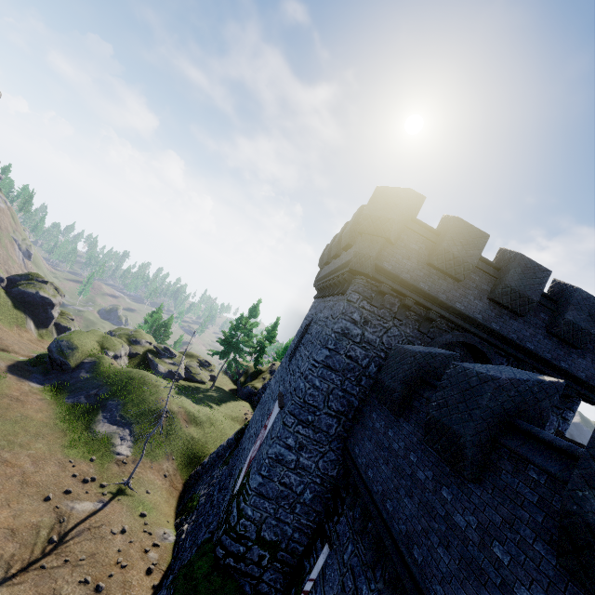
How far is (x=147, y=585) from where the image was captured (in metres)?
11.4

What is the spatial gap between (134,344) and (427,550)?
36.4 m

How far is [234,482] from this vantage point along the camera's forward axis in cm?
1330

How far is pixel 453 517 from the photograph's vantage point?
16.9 ft

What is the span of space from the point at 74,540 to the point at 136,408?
30.5 feet

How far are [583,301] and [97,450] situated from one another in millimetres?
24443

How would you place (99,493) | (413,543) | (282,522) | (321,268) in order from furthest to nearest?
(321,268) → (99,493) → (282,522) → (413,543)

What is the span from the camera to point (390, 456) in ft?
25.0

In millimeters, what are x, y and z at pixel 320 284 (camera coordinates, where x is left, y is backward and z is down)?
(-1403, -18328, -830)

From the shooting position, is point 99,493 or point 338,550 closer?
point 338,550

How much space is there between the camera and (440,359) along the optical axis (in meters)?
8.16

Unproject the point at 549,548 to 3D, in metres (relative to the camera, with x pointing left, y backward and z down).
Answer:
(-3.15, -3.71, 3.13)

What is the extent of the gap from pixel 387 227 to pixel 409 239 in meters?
1.05

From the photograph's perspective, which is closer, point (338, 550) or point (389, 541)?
point (389, 541)

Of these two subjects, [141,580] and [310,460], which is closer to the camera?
[310,460]

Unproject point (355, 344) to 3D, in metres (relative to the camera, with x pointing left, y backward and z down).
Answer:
(-2.09, -10.68, 1.69)

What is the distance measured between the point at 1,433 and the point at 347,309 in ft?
63.6

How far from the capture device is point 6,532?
11047mm

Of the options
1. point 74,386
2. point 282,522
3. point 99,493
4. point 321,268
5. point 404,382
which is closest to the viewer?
point 404,382

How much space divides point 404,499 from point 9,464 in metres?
18.0

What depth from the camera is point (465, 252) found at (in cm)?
1005

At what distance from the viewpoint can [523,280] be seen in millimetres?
10195

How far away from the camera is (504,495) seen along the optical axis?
454cm
